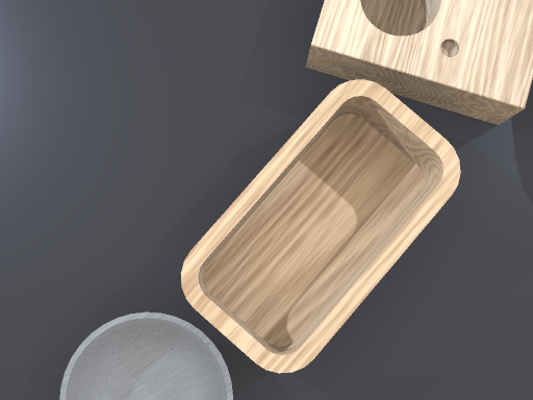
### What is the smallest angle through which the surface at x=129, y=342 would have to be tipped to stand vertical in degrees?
about 45 deg

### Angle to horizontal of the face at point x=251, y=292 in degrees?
about 0 deg

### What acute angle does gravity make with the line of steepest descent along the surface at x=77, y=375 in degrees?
about 23 deg

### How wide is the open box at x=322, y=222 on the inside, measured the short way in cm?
about 6 cm

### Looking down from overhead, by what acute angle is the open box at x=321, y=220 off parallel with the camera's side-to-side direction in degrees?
about 49 deg

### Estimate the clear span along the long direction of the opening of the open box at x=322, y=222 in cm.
about 13 cm

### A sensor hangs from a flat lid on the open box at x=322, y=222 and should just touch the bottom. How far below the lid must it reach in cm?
about 4 cm

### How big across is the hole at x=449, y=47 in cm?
about 1 cm

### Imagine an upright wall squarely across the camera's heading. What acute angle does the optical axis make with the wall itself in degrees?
about 6 deg

